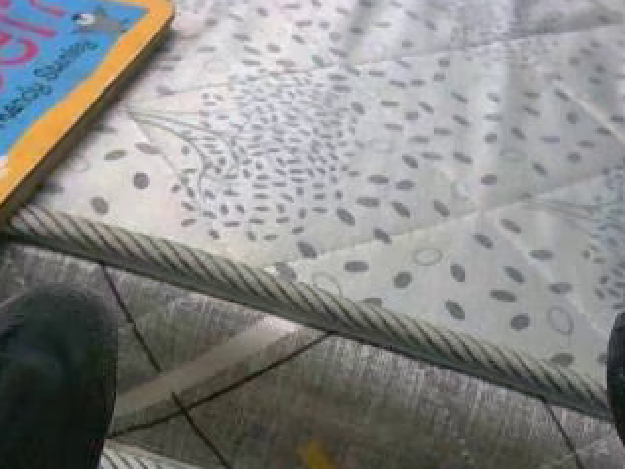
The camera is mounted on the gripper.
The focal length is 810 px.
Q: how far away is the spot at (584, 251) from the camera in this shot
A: I'd say 29.2 cm.
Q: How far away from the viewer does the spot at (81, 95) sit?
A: It's roughly 28.6 cm from the lens.
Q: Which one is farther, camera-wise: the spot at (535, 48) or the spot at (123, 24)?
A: The spot at (535, 48) is more distant.
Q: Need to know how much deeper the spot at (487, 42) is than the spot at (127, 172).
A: The spot at (487, 42) is farther by 12.0 cm.
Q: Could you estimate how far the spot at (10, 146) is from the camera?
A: 25.5 cm, roughly.
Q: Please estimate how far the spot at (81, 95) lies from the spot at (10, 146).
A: Roughly 4.0 cm in a straight line.
